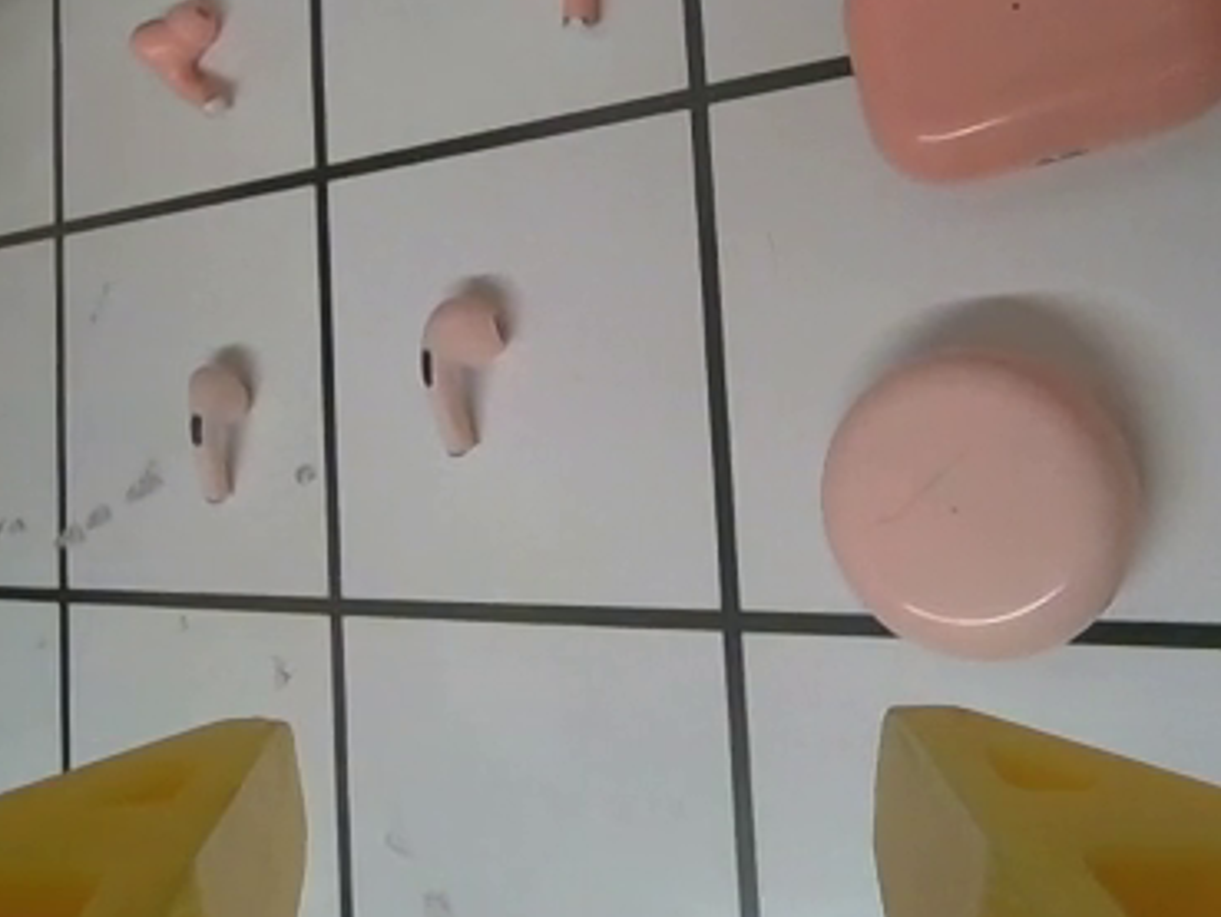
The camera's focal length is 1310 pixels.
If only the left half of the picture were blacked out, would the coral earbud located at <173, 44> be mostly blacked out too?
yes
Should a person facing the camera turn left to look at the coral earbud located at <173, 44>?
no
